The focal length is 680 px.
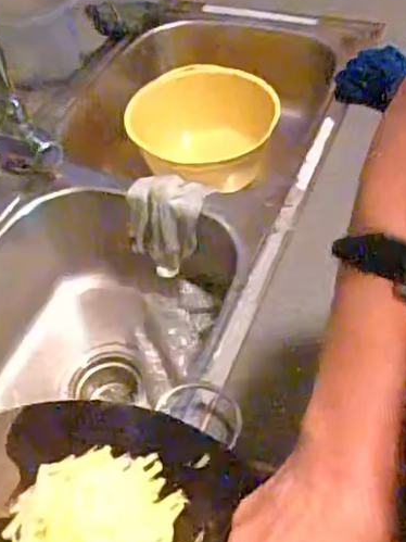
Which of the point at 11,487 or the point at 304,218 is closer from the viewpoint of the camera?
the point at 11,487

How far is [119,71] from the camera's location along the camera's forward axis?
100.3 cm

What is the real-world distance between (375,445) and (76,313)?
579 millimetres

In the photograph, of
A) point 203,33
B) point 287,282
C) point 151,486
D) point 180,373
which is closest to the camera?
point 151,486

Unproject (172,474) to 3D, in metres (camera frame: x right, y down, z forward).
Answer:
(-0.022, 0.143, 0.499)

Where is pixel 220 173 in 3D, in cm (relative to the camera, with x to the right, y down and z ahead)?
(2.5, -13.9, 94.9)

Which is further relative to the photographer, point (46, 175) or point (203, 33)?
point (203, 33)

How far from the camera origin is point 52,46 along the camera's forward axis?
94.5cm

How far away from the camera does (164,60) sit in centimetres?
100.9

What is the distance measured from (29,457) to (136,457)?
8.0 cm

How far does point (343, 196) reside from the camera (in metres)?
0.731

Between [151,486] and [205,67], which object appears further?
[205,67]

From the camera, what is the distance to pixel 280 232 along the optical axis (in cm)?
72.0

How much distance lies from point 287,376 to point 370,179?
0.256 metres

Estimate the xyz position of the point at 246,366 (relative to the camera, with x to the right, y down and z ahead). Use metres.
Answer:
(0.039, 0.082, 0.603)

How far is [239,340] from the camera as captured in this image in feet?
2.070

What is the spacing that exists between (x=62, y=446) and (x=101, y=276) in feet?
1.282

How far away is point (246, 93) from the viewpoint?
1.021m

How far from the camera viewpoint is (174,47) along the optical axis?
995 millimetres

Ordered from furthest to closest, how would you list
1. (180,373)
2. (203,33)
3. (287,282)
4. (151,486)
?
1. (203,33)
2. (180,373)
3. (287,282)
4. (151,486)

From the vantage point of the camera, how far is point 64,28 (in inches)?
36.33

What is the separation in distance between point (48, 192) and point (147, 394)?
262mm

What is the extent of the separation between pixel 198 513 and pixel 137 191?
1.360 feet
